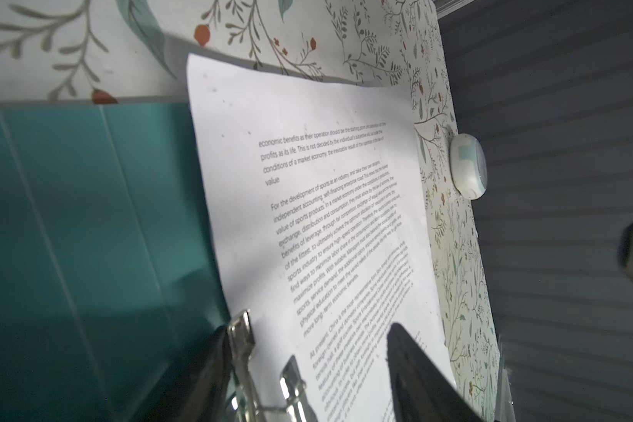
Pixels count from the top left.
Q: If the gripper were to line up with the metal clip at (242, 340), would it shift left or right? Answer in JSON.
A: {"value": "left"}
